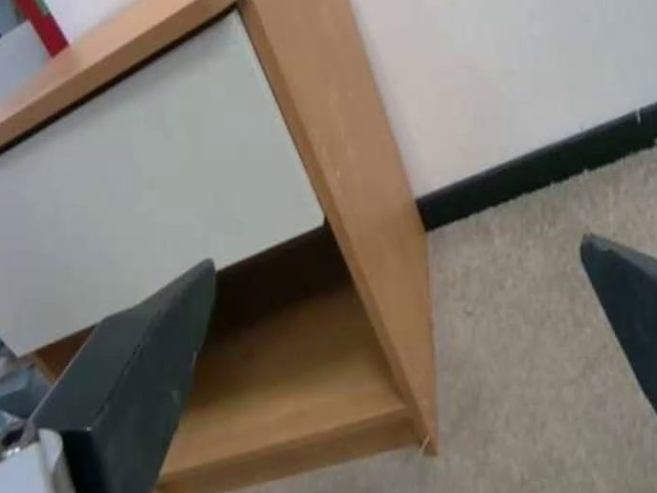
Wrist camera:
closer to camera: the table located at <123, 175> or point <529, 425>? The table located at <123, 175>.
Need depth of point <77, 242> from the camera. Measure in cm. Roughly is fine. 45 centimetres.
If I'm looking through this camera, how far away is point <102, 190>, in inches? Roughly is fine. 16 inches.
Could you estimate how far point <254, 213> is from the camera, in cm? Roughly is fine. 42 centimetres.
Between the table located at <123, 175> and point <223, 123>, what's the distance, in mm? 99 millimetres.
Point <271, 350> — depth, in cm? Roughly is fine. 70 centimetres.
